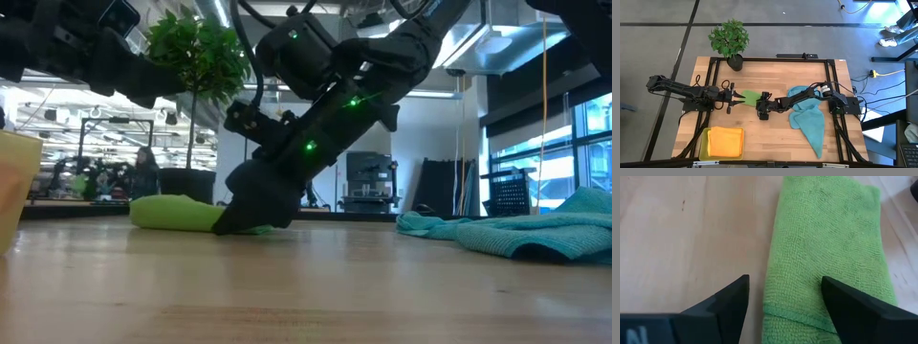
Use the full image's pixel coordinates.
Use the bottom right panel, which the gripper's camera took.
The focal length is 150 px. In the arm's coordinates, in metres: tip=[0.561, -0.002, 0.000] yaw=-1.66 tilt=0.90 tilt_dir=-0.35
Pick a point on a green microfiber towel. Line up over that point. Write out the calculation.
Green microfiber towel: pixel (824, 246)
Spot straight below the gripper: (784, 285)
Gap right in the picture ~ 0.032 m
Gap up in the picture ~ 0.033 m
Picture right, in the arm's axes = (cos(yaw), sin(yaw)) = (cos(-1.66), sin(-1.66)) = (-0.089, -0.996)
Picture up, in the arm's axes = (-sin(yaw), cos(yaw)) = (0.996, -0.089)
Move = gap right * picture right + gap up * picture up = 0.032 * (-0.089, -0.996) + 0.033 * (0.996, -0.089) = (0.030, -0.035) m
Goal = tip + move = (0.561, -0.002) + (0.030, -0.035) = (0.591, -0.037) m
Distance to move = sqrt(0.030**2 + (-0.035)**2) = 0.046 m
Lined up to begin with (within 0.02 m)? 0.046 >= 0.02, so no
